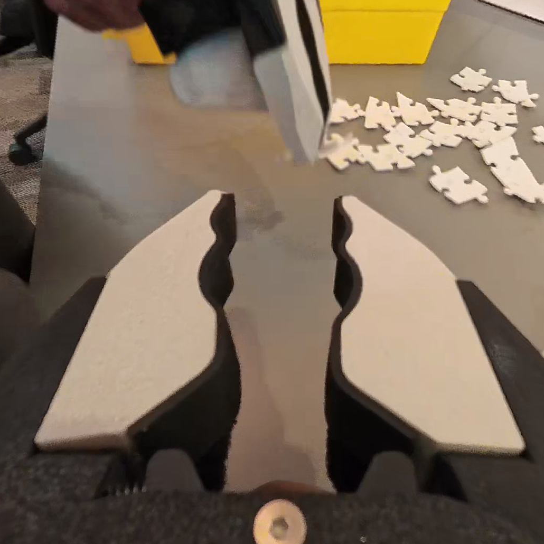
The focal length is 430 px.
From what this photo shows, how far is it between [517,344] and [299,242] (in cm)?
18.4

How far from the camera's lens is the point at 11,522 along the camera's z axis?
0.188 feet

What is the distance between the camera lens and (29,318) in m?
0.220

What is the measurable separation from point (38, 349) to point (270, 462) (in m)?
0.136

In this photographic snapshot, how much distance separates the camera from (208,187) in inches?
11.21

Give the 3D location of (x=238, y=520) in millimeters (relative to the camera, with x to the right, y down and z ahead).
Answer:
(-4, 28, 53)

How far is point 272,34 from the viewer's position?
14.5cm

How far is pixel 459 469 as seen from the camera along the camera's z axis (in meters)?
0.061

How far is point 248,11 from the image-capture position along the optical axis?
143 mm

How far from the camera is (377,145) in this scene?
1.011 ft

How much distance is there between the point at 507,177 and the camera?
11.06 inches

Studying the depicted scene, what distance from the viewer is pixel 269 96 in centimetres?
16.5

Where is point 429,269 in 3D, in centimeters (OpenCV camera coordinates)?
(3.6, -0.2, 9.5)

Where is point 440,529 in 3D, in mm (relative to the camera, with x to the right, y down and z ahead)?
(20, 29, 52)
